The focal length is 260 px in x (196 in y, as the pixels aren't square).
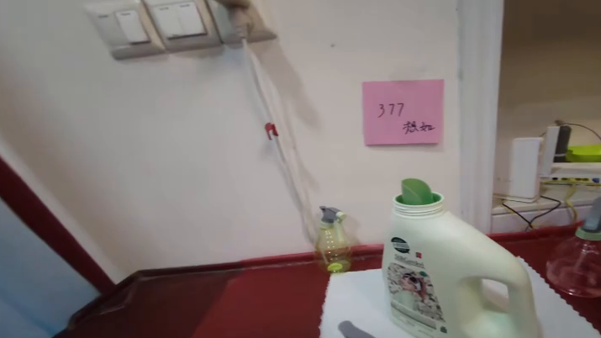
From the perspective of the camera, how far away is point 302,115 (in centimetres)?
49.2

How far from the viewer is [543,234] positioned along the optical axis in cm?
44.6

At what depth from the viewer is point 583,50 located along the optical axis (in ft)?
2.24

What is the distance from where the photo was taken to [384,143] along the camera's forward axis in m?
0.48

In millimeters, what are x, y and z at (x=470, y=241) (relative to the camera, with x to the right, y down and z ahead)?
(168, 94, 226)

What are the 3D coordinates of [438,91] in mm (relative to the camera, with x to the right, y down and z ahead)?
(232, -174, 432)

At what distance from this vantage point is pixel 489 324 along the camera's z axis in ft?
0.77

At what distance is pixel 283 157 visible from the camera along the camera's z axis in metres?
0.52

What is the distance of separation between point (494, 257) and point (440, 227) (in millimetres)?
65

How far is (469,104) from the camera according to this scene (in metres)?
0.42

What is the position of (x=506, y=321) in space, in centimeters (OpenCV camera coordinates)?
(23.3, 23.1, 23.6)

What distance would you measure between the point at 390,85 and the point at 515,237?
481 millimetres

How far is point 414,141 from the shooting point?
465mm

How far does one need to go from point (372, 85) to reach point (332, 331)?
51.6cm

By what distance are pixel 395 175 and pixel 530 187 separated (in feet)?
1.00

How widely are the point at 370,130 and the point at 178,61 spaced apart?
32.6cm

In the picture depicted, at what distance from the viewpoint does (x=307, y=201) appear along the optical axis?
544mm

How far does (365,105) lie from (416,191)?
26.2 cm
